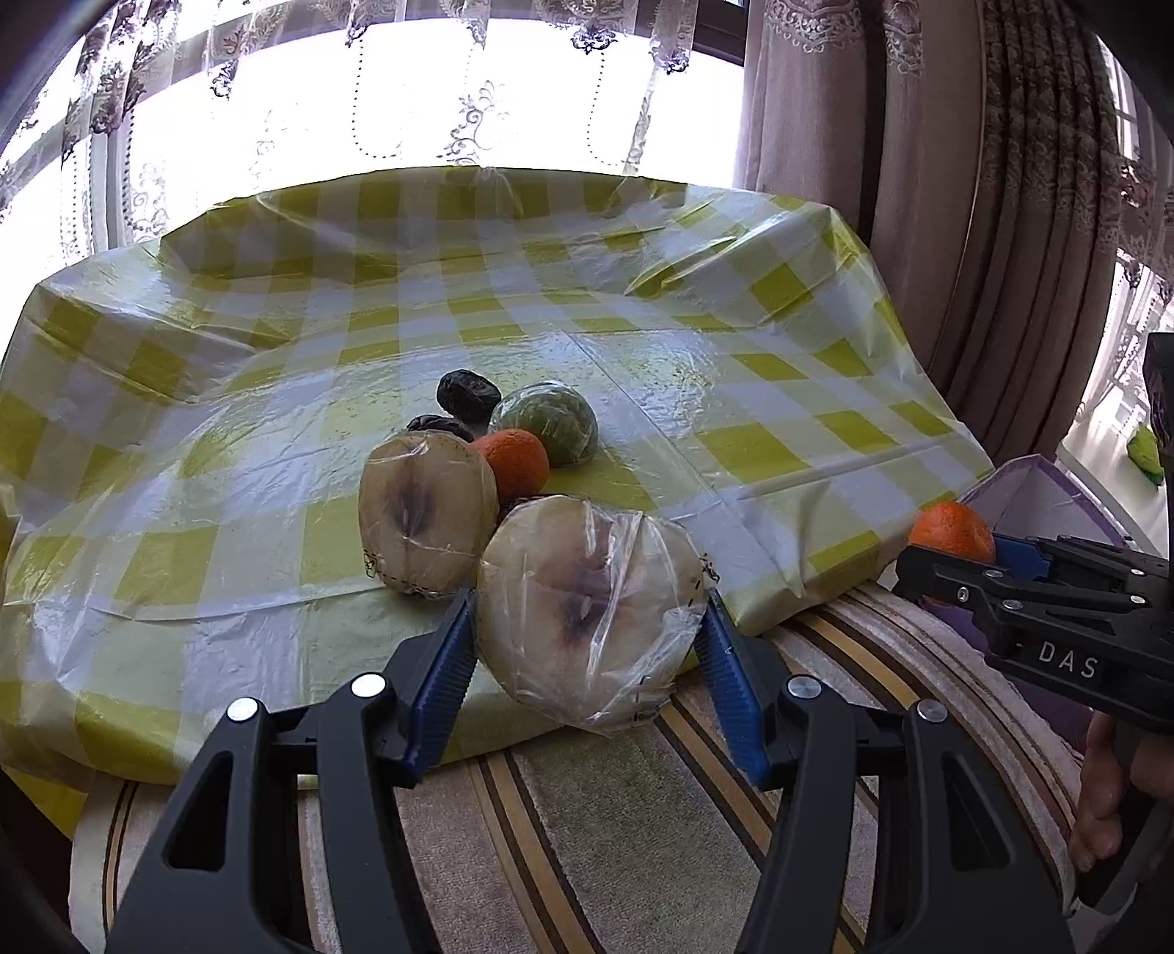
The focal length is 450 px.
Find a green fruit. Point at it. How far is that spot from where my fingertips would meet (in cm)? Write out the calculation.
Where the fingertips would meet: at (589, 605), depth ≈ 13.1 cm
Green fruit: at (548, 409), depth ≈ 22.7 cm
Forward = object depth - fingertip depth = 22.7 - 13.1 = 9.6 cm
Right of the fingertips ≈ -2.1 cm
Down from the fingertips ≈ -7.4 cm
Straight-line distance = √(forward² + right² + down²) = √(9.6² + (-2.1)² + (-7.4)²) = 12.3 cm
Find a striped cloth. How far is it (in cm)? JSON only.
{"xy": [560, 842], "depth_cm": 10.7}
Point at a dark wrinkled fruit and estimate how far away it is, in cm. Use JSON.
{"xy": [467, 395], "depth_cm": 25.2}
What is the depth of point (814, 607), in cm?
20.1
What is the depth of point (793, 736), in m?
0.064
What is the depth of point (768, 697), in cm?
7.2
